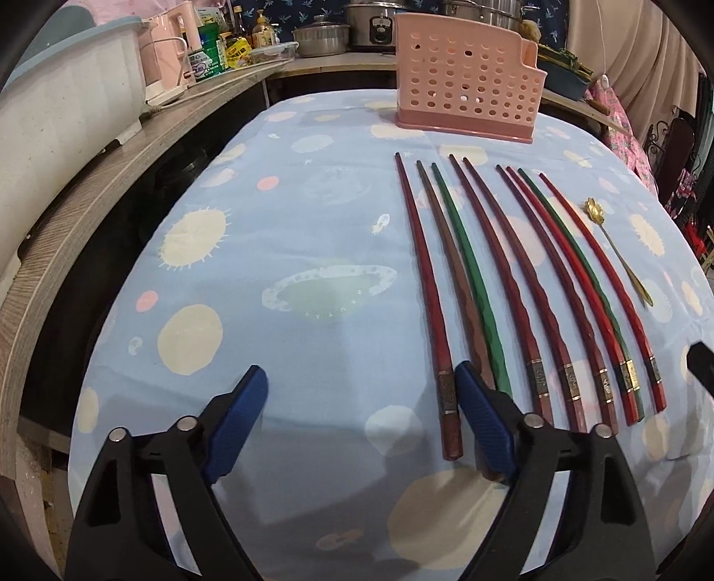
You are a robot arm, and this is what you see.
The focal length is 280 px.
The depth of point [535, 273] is 14 centimeters.
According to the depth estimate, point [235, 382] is 12 centimeters from the camera.
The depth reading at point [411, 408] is 11 centimeters.
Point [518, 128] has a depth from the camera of 26 centimeters.
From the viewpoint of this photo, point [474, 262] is 15 centimeters away.
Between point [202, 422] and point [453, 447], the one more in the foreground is point [202, 422].
